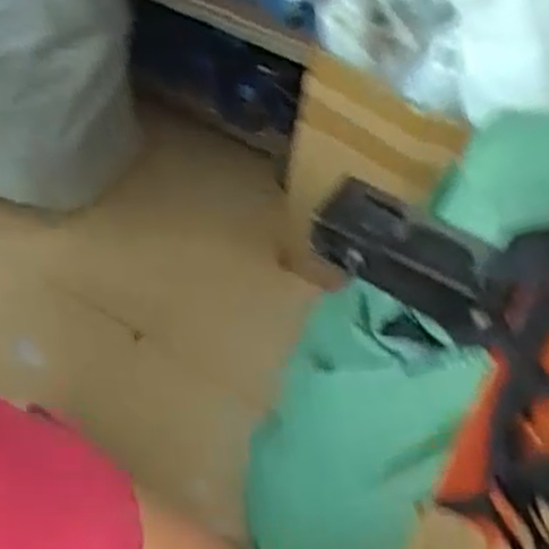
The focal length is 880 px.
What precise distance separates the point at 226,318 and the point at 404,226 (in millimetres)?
1071

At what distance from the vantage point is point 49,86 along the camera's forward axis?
5.693 feet

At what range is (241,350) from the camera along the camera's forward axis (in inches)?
70.21

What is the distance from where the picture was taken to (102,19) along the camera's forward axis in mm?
1663

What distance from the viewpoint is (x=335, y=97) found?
5.065 feet

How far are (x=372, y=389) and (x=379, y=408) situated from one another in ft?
0.082

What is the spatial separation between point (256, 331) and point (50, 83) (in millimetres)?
649

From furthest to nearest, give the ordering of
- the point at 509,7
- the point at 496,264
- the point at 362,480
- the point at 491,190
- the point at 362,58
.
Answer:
1. the point at 362,58
2. the point at 509,7
3. the point at 362,480
4. the point at 491,190
5. the point at 496,264

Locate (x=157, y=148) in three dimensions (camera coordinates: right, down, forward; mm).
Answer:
(-276, -297, 2062)

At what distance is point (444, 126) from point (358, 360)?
50.2 centimetres

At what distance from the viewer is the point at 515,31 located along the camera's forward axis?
1.339 meters

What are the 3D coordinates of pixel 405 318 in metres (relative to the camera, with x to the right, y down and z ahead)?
(0.169, 0.057, 1.162)

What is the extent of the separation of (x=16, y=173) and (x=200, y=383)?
59.9cm

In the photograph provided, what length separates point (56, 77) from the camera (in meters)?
1.721

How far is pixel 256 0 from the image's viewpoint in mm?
1734

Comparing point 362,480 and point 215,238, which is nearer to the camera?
point 362,480

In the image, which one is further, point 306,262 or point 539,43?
point 306,262

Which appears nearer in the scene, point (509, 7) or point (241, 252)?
point (509, 7)

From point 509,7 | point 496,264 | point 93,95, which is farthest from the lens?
point 93,95

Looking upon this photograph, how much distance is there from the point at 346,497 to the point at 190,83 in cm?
108.6

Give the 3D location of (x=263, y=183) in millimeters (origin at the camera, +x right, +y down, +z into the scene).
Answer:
(-26, -208, 2021)

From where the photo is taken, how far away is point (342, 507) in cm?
115.2

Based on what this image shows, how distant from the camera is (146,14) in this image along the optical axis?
1.831 m
